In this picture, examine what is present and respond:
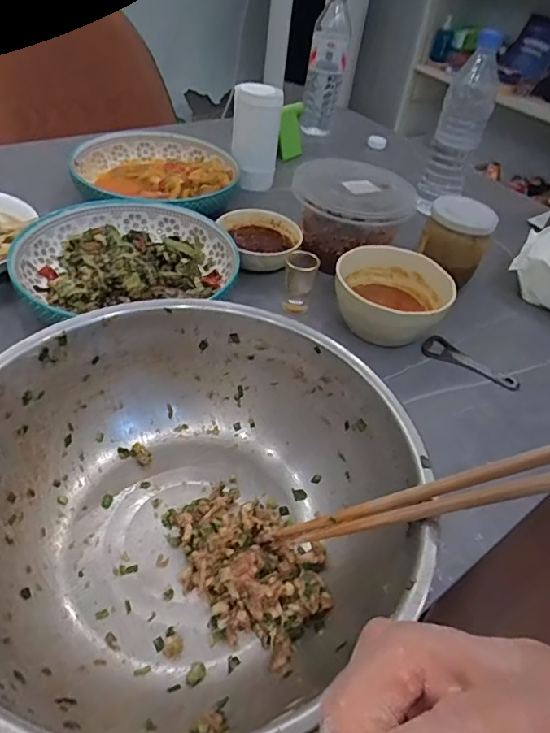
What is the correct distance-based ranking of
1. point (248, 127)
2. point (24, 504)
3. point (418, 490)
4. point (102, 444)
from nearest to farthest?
point (418, 490)
point (24, 504)
point (102, 444)
point (248, 127)

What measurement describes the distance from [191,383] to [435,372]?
0.244 meters

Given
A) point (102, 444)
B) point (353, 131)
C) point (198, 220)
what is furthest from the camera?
point (353, 131)

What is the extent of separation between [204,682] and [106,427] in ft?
0.602

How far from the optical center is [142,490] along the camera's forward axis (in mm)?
360

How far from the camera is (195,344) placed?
382mm

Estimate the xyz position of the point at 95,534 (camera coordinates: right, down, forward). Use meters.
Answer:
(-0.119, 0.112, 0.333)

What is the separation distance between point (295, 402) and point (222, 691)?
190 millimetres

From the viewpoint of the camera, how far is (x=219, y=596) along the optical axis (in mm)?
308

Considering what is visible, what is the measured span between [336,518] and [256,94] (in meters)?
0.577

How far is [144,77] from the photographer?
3.680 feet

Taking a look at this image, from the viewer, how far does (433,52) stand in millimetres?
1659

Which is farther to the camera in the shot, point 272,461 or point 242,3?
point 242,3

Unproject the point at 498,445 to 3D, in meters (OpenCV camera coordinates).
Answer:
(0.190, 0.067, 0.425)

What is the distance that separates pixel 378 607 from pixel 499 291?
0.443 m

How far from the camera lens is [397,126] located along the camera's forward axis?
1.866m

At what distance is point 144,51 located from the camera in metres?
1.104

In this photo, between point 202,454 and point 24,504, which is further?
point 202,454

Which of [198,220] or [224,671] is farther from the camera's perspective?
[198,220]

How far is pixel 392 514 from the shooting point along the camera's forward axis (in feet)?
0.885

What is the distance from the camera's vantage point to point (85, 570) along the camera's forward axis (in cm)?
31.5

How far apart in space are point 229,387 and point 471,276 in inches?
13.25

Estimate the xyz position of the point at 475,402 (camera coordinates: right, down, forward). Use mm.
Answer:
(187, 34, 466)
